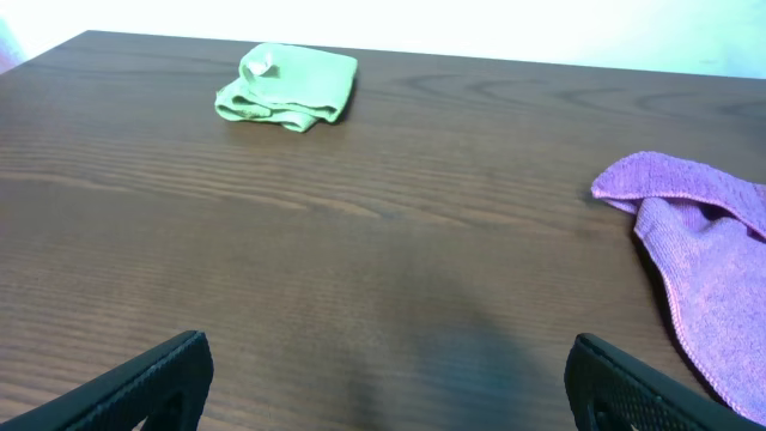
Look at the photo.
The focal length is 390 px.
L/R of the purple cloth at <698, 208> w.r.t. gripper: Right.
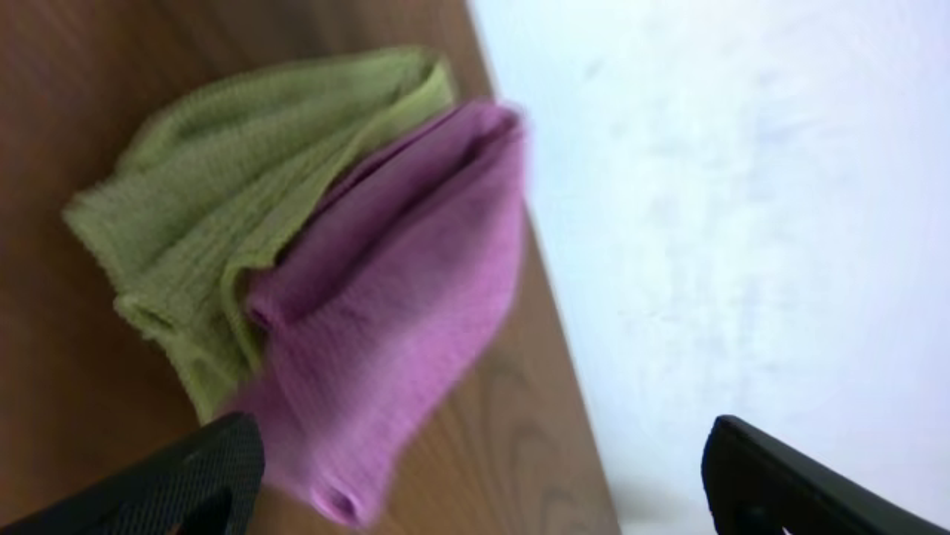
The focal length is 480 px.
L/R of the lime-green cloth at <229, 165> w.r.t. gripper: Left.
